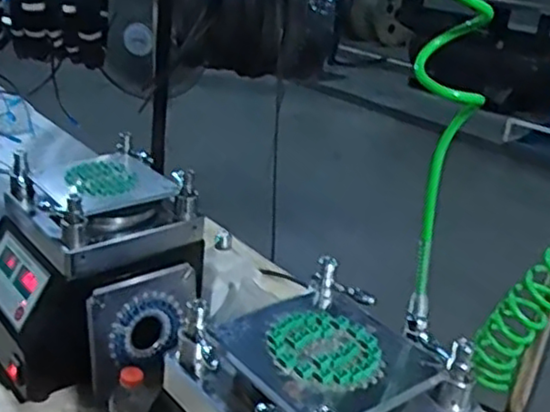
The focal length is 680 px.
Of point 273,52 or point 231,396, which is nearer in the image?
point 231,396

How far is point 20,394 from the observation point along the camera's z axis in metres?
0.909

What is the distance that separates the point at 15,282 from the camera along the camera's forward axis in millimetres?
928

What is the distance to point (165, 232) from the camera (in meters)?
0.940

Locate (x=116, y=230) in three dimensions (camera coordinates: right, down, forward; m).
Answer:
(-0.216, 0.034, 0.913)

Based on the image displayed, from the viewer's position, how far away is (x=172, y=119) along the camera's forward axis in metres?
2.338

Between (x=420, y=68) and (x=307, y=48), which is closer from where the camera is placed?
(x=420, y=68)

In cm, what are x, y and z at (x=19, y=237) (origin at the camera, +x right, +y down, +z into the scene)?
(-37.6, 4.7, 97.2)

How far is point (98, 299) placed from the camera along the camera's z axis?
0.892 meters

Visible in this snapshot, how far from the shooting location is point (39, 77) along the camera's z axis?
62.26 inches

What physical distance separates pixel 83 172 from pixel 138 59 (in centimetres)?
149.7

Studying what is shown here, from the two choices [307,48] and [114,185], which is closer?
[114,185]

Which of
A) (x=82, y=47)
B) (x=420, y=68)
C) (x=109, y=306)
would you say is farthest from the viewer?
(x=82, y=47)

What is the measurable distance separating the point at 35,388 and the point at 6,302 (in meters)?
0.126

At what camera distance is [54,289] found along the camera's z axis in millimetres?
868

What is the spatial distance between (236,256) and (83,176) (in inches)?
10.59

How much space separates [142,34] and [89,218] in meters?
1.505

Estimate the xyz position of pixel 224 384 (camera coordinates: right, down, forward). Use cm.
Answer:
(-4.8, 16.9, 64.4)

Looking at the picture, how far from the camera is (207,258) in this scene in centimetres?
103.1

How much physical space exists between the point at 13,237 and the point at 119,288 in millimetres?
195

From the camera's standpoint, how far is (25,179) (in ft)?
3.143

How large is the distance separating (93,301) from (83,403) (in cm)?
15.2

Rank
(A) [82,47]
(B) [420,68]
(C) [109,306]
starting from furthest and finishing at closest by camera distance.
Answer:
(A) [82,47] → (C) [109,306] → (B) [420,68]
